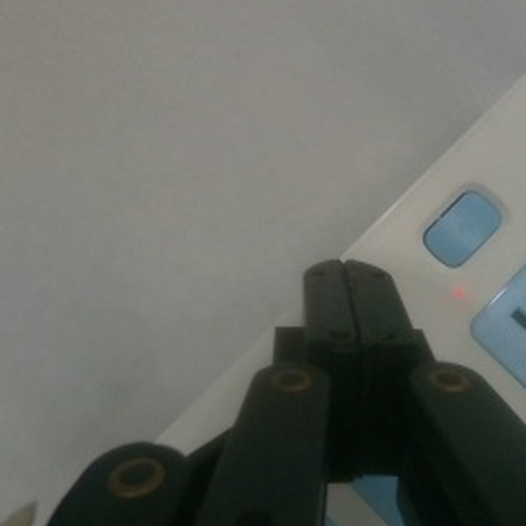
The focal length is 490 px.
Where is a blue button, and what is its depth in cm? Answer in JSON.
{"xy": [466, 224], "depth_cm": 11.3}
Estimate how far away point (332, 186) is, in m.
0.146
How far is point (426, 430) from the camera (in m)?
0.065
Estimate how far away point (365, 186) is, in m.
0.146
